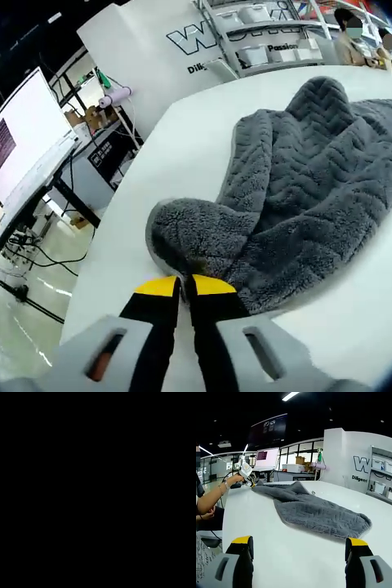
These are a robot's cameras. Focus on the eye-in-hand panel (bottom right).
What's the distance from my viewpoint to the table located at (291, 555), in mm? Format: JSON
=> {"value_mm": 136}
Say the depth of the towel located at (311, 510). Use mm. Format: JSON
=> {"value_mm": 281}
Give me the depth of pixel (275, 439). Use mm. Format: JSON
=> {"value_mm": 765}
